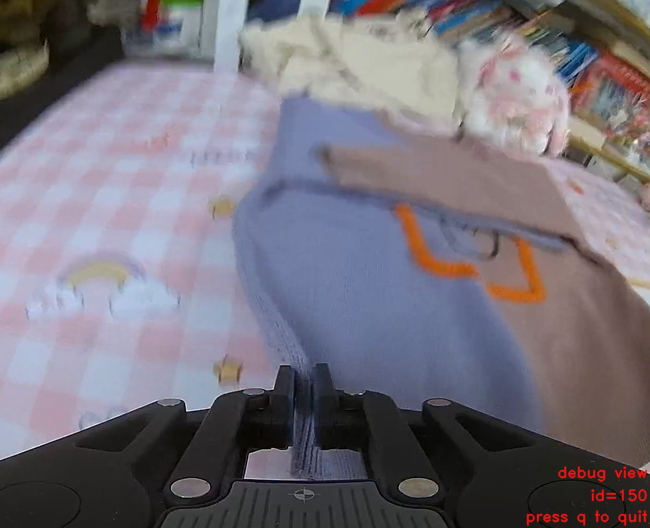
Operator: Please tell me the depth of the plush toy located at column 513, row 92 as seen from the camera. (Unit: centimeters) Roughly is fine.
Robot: 48 centimeters
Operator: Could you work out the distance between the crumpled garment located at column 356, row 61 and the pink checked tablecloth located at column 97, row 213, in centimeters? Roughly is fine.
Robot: 40 centimeters
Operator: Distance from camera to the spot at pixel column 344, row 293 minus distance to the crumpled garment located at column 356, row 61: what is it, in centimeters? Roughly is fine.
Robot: -25 centimeters
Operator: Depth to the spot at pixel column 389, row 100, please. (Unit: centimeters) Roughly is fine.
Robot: 51 centimeters
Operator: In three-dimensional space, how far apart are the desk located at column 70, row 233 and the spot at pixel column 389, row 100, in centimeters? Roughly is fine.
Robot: 44 centimeters
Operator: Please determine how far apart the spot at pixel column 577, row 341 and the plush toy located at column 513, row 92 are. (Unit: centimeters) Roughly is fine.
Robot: 38 centimeters
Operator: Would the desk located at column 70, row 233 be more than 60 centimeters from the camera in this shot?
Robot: no
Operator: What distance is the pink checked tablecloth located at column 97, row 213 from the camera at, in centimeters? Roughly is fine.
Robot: 26 centimeters
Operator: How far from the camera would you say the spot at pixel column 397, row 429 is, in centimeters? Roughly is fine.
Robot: 8 centimeters
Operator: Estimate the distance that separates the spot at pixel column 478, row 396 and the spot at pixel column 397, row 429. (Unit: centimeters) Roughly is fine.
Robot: 15 centimeters
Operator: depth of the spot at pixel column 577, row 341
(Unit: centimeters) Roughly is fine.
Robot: 27 centimeters
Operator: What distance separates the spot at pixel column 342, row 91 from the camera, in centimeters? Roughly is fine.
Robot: 49 centimeters
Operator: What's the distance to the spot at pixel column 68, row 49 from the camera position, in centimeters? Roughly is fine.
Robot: 40 centimeters
